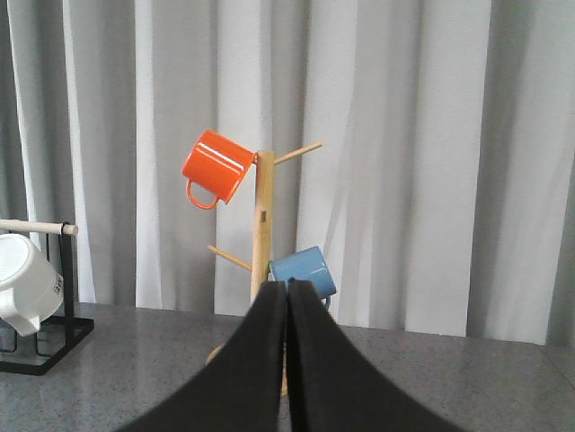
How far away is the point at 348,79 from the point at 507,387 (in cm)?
46.0

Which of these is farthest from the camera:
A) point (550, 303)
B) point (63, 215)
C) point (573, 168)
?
point (63, 215)

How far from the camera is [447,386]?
0.573m

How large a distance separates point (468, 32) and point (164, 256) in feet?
1.844

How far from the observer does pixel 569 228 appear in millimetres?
671

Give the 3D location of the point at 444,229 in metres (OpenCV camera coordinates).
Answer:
(0.242, 0.037, 0.672)

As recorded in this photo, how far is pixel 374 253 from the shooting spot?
698 millimetres

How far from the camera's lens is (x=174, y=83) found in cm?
66.7

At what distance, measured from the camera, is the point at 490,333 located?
2.331ft

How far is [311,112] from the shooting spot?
656 millimetres

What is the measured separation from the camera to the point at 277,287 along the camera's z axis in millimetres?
108

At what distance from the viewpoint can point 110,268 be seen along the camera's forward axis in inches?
30.03

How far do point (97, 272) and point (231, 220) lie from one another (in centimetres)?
25.2

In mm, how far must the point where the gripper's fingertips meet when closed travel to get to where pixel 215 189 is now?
408

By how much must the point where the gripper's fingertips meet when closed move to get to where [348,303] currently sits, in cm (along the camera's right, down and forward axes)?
(10.0, 12.7, 60.0)

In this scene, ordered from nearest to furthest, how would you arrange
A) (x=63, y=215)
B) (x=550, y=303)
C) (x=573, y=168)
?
(x=573, y=168) → (x=550, y=303) → (x=63, y=215)

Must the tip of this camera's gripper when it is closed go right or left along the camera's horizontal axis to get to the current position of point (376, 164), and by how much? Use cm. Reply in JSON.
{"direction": "right", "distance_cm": 13.6}

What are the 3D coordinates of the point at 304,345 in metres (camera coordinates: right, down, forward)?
(0.004, 0.025, 0.080)

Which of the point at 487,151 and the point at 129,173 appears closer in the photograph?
the point at 487,151

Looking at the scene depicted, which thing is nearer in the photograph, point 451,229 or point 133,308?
point 451,229

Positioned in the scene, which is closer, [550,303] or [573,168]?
[573,168]

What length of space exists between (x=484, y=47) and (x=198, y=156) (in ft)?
1.375

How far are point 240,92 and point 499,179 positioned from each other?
0.407 m

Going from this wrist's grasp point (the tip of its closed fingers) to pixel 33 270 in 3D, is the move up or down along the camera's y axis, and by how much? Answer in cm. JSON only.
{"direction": "down", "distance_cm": 4.5}

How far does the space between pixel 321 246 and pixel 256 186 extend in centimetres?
21.2

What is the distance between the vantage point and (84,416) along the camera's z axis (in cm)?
48.4

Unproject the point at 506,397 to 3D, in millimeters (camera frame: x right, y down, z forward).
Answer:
(277, 239, 558)
